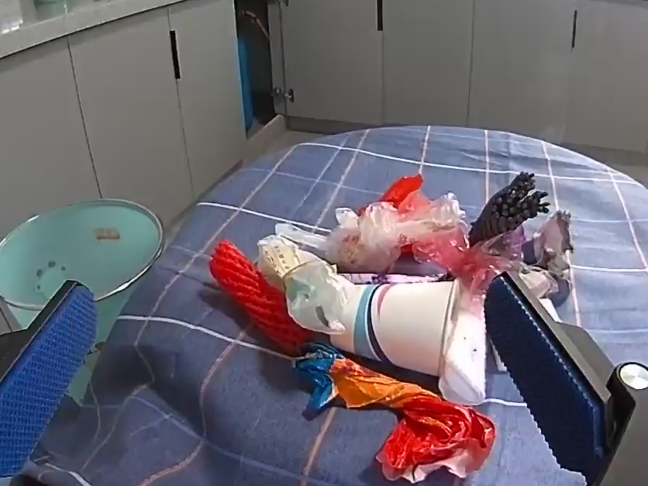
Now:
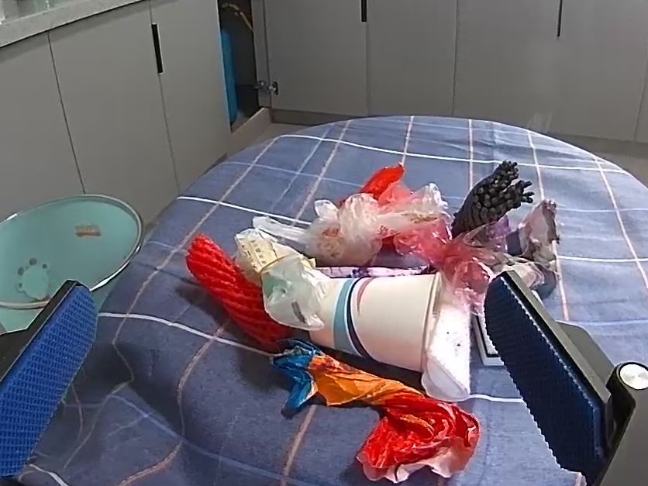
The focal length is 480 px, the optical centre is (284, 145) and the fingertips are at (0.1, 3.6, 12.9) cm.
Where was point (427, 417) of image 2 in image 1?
[444, 419]
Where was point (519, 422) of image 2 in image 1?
[530, 424]
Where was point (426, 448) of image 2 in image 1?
[443, 449]
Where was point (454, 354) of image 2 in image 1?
[470, 359]
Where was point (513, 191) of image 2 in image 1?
[530, 201]
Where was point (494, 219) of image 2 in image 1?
[511, 229]
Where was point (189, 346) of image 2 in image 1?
[212, 348]
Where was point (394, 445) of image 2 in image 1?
[413, 446]
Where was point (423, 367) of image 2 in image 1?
[441, 371]
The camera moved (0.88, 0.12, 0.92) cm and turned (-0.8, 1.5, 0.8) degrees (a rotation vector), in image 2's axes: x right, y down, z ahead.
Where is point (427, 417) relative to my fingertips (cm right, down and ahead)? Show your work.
Same point in image 1: (444, 419)
Lens distortion: too large to triangulate
Depth by eye ≈ 24.3 cm
Right of the camera ≈ 8.5 cm
Down from the camera ≈ 16.1 cm
Offset = (right, down, depth) - fingertips = (8.5, 16.1, 24.3) - (0.1, 3.6, 12.9) = (8.4, 12.5, 11.4) cm
Between the fingers? no
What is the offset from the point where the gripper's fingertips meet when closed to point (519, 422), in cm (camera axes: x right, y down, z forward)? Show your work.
Same point in image 1: (530, 424)
Lens distortion: too large to triangulate
Depth by eye ≈ 24.9 cm
Right of the camera ≈ 15.5 cm
Down from the camera ≈ 18.2 cm
Offset = (right, down, depth) - fingertips = (15.5, 18.2, 24.9) - (0.1, 3.6, 12.9) = (15.4, 14.6, 12.0) cm
Between the fingers? no
